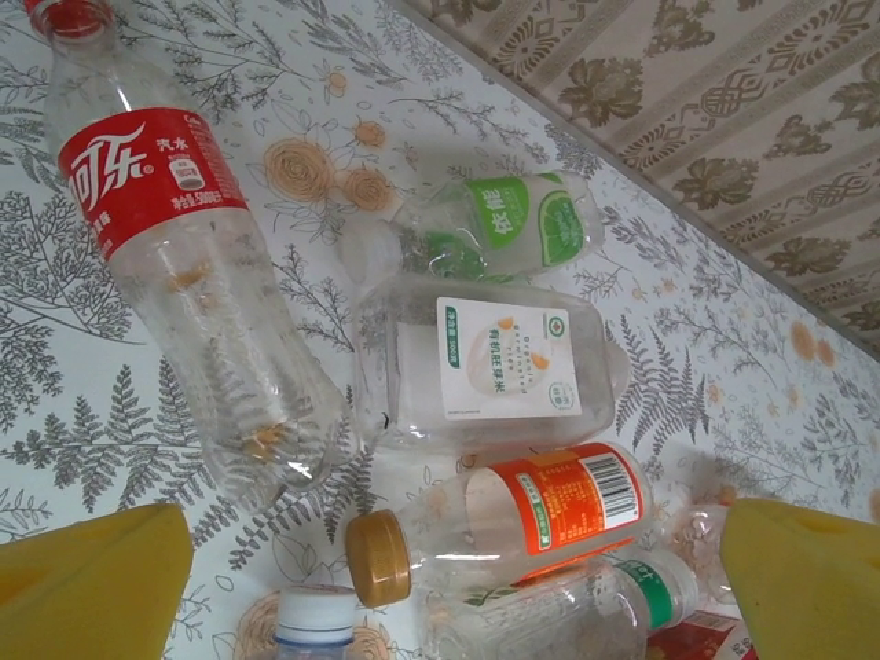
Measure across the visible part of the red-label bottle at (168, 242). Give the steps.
Real size ~ 5.9 cm
Edges: (110, 272), (246, 205)
Size in the image = sqrt((246 - 110)**2 + (272 - 205)**2) = 152 px
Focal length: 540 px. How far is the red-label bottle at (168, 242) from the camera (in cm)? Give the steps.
Depth = focal length * real size / size in the image = 540 * 5.9 / 152 = 21.0 cm
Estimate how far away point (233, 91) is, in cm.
29.4
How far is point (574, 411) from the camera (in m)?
0.288
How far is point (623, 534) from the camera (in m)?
0.279
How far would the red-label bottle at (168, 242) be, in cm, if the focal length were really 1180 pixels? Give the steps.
Depth = focal length * real size / size in the image = 1180 * 5.9 / 152 = 45.8 cm
